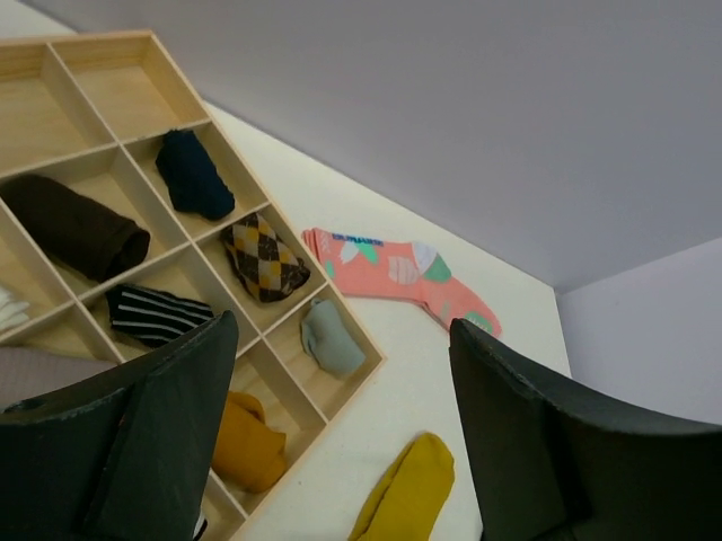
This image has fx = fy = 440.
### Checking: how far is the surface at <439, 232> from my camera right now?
About 75.5 centimeters

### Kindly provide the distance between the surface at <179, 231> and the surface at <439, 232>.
About 46.2 centimeters

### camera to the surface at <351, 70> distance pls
About 49.9 centimeters

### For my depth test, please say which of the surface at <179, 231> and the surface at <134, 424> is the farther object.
The surface at <179, 231>

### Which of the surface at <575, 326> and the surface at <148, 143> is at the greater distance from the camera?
The surface at <575, 326>

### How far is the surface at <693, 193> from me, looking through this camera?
About 66.3 centimeters

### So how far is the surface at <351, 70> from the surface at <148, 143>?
About 23.4 centimeters

